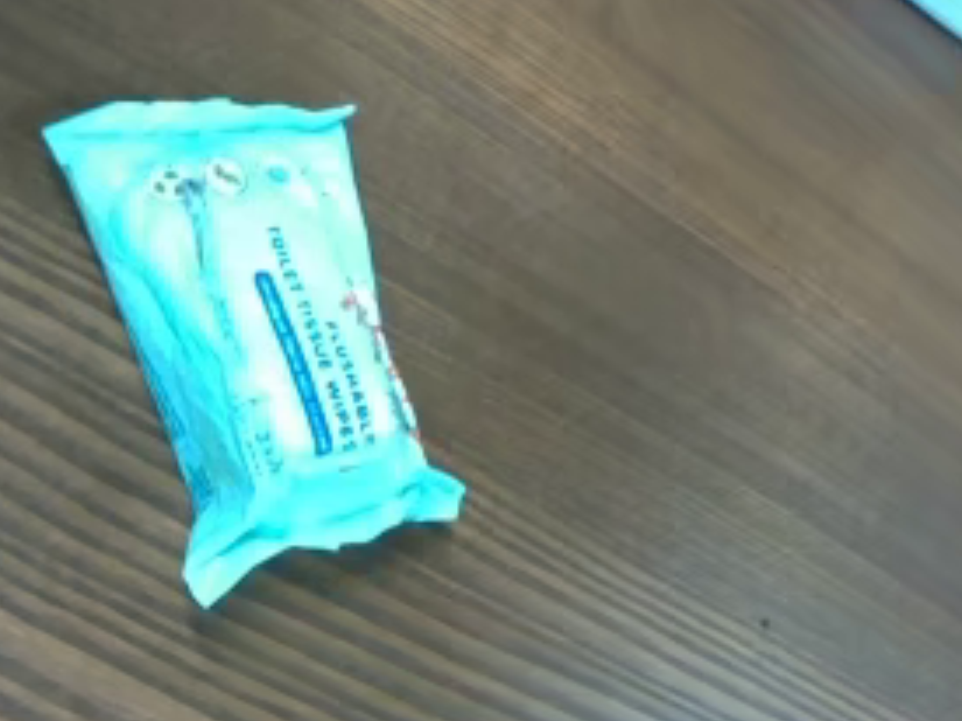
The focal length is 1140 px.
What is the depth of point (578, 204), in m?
0.387
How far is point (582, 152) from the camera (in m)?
0.394
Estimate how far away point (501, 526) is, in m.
0.338
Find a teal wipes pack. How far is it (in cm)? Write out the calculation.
Pixel: (215, 187)
Edges: (192, 104), (333, 547)
Size in the image = √((333 − 192)² + (547 − 104)²) = 465 px
Physical size ≈ 11.9 cm
Distance = focal length × physical size ÷ size in the image = 1140 × 11.9 ÷ 465 = 29.2 cm
